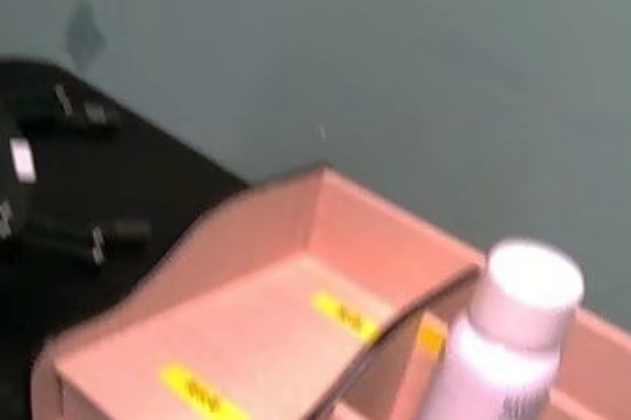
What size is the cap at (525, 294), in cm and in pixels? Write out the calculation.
Physical size ≈ 3.3 cm
Edge pixels: (482, 277), (573, 313)
Size in the image = √((573 − 482)² + (313 − 277)²) = 98 px
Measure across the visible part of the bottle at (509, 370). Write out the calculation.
Physical size ≈ 3.9 cm
Edge pixels: (446, 346), (549, 386)
Size in the image = √((549 − 446)² + (386 − 346)²) = 110 px
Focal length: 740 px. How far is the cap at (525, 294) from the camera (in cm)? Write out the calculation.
Distance = focal length × physical size ÷ size in the image = 740 × 3.3 ÷ 98 = 24.9 cm
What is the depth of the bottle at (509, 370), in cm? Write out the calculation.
Distance = focal length × physical size ÷ size in the image = 740 × 3.9 ÷ 110 = 26.2 cm
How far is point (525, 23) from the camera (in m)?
0.480
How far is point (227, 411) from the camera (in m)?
0.324
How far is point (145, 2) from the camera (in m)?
0.707
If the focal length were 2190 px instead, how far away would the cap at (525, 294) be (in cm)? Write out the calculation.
Distance = focal length × physical size ÷ size in the image = 2190 × 3.3 ÷ 98 = 73.7 cm
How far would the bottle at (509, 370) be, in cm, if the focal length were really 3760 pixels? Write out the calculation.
Distance = focal length × physical size ÷ size in the image = 3760 × 3.9 ÷ 110 = 133.3 cm
